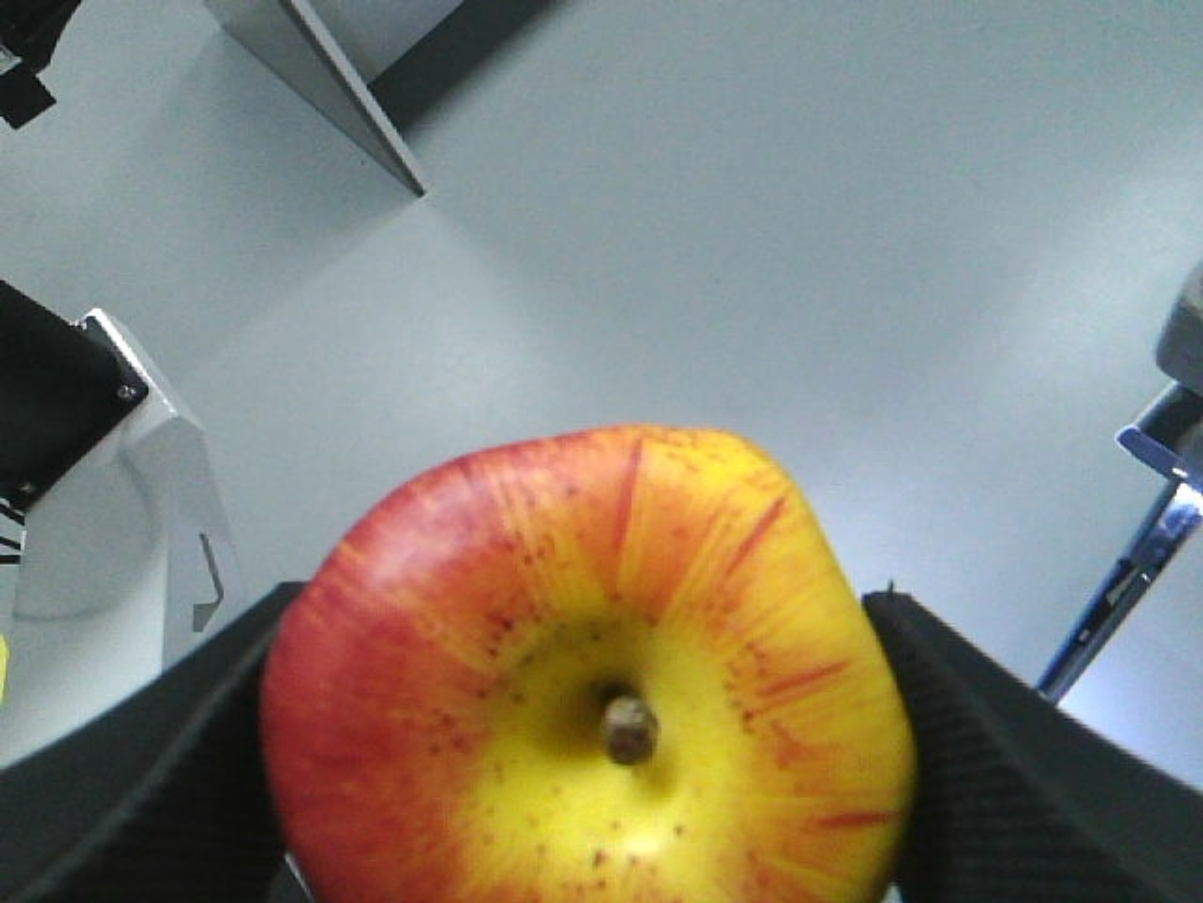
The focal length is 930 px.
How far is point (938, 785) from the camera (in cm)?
9.4
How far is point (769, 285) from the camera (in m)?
1.35
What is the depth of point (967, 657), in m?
0.10
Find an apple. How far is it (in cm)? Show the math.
Position in the image: (583, 668)
Edge pixels: (267, 664), (886, 664)
Apparent size = 886 − 267 = 619 px
Actual size ≈ 6.5 cm
Distance from the camera = focal length × actual size ÷ apparent size = 930 × 6.5 ÷ 619 = 9.8 cm
